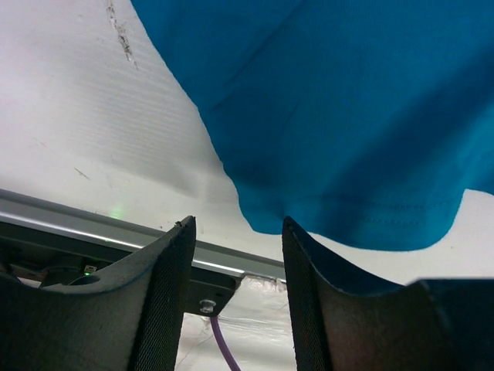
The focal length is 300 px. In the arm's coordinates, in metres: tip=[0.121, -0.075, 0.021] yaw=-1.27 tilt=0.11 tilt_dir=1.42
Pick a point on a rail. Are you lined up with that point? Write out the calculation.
Rail: pixel (93, 220)
Spot straight below the gripper: (239, 210)
Gap right in the image ≈ -0.094 m
Gap up in the image ≈ -0.026 m
Image right, in the arm's axes = (cos(yaw), sin(yaw)) = (cos(-1.27), sin(-1.27)) = (0.296, -0.955)
Image up, in the arm's axes = (-sin(yaw), cos(yaw)) = (0.955, 0.296)
Move = gap right × image right + gap up × image up = -0.094 × (0.296, -0.955) + (-0.026) × (0.955, 0.296) = (-0.053, 0.082) m
New position = tip + move = (0.121, -0.075) + (-0.053, 0.082) = (0.068, 0.007) m
Length of the move = √((-0.053)² + 0.082²) = 0.098 m
Lined up (within 0.02 m)? 0.098 ≥ 0.02, so no
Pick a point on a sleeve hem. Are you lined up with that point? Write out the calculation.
Sleeve hem: pixel (266, 220)
Spot straight below the gripper: (239, 210)
Gap right in the image ≈ 0.014 m
Gap up in the image ≈ -0.005 m
Image right, in the arm's axes = (cos(yaw), sin(yaw)) = (cos(-1.27), sin(-1.27)) = (0.296, -0.955)
Image up, in the arm's axes = (-sin(yaw), cos(yaw)) = (0.955, 0.296)
Move = gap right × image right + gap up × image up = 0.014 × (0.296, -0.955) + (-0.005) × (0.955, 0.296) = (-0.001, -0.015) m
New position = tip + move = (0.121, -0.075) + (-0.001, -0.015) = (0.120, -0.090) m
Length of the move = √((-0.001)² + (-0.015)²) = 0.015 m
Lined up (within 0.02 m)? 0.015 < 0.02, so yes
